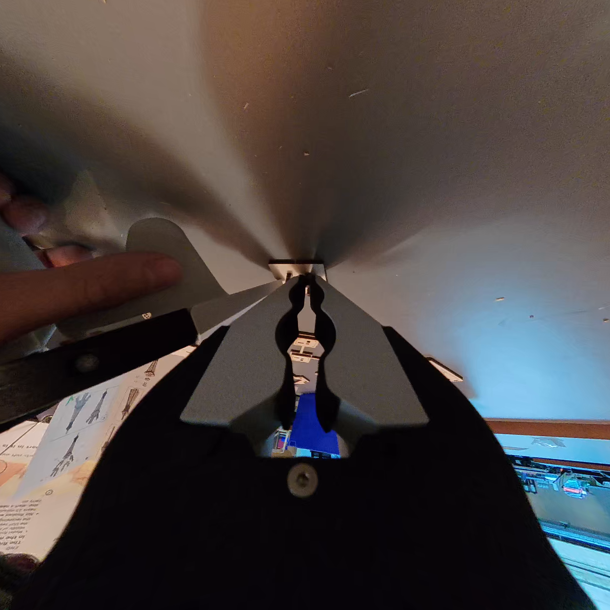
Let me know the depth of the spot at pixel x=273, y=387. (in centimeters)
7.3 cm.

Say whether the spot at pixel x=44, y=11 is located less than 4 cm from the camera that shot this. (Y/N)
N.

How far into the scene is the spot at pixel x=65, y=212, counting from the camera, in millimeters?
132 mm.

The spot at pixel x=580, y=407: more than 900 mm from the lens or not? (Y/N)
N.

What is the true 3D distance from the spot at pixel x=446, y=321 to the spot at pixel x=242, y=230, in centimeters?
15.4 cm.

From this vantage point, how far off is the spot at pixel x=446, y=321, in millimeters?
186 mm.

